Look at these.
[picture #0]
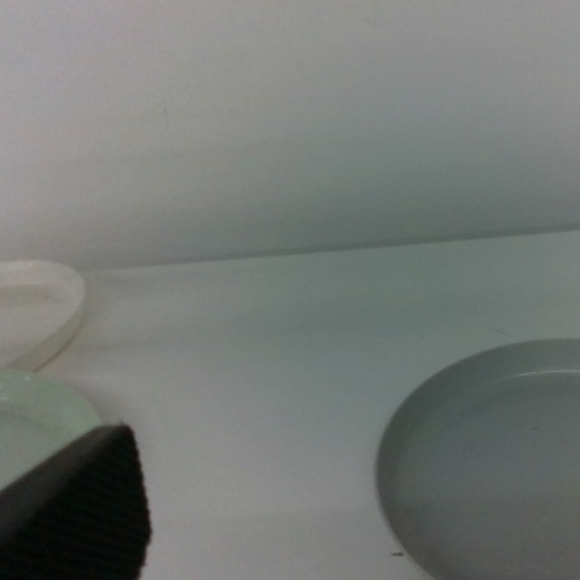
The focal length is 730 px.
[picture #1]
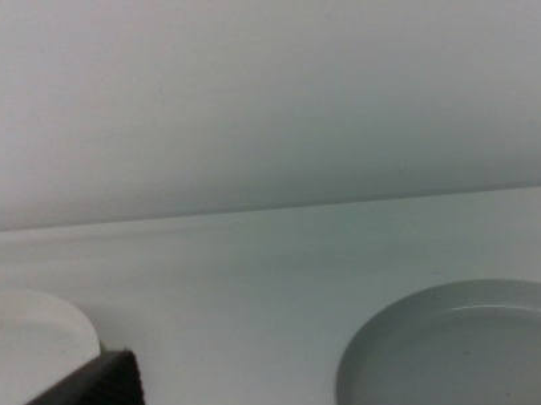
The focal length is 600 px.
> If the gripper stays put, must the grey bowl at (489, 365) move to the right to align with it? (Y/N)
N
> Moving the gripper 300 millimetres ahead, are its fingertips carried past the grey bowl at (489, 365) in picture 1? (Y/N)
Y
